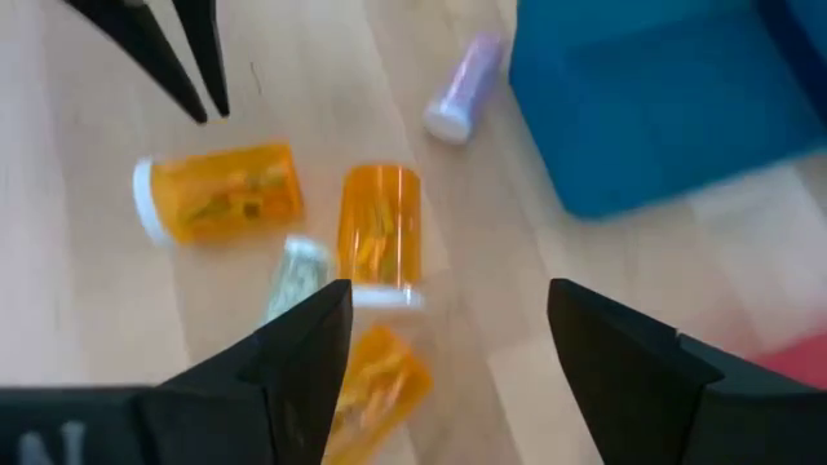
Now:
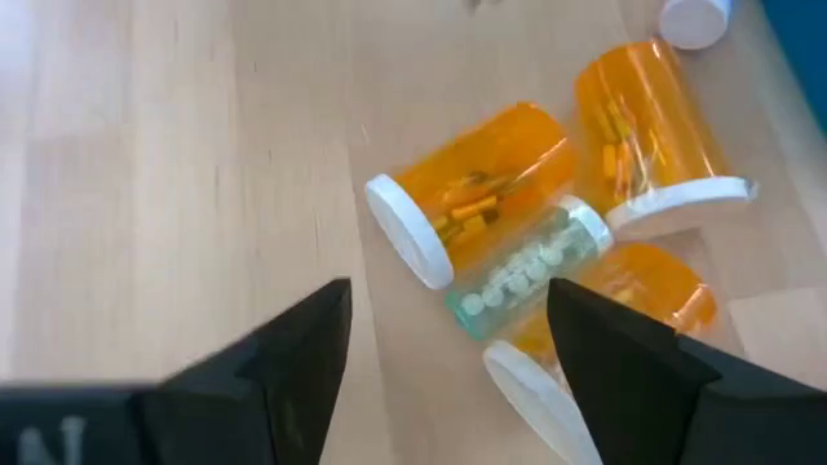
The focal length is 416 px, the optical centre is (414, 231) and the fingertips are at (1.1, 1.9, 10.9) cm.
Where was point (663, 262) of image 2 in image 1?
[386, 344]
